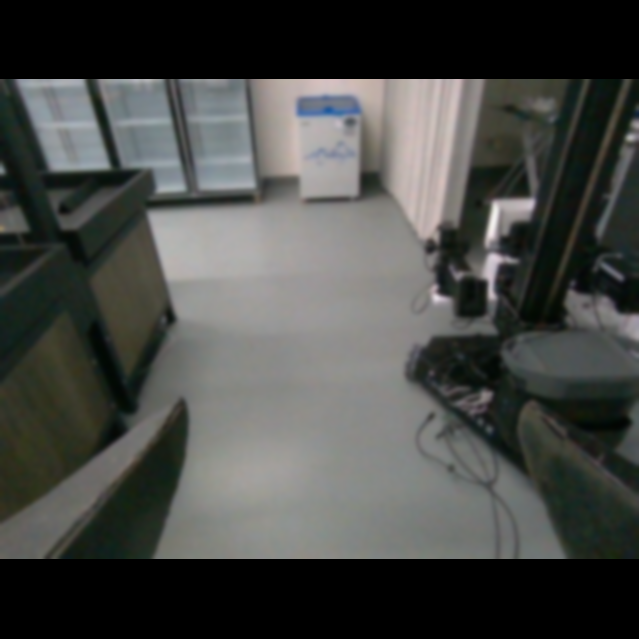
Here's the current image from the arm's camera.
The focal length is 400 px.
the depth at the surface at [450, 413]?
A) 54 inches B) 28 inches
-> A
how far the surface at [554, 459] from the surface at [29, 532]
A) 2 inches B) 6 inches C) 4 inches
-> C
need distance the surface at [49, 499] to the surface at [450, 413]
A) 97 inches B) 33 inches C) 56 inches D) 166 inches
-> C
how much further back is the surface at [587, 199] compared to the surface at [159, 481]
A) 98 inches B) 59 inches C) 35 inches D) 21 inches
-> C
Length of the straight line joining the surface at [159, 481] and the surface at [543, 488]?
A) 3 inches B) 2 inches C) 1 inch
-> A
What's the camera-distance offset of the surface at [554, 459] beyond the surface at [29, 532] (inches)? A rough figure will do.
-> 1 inch
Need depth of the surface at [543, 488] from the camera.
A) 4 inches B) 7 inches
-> A
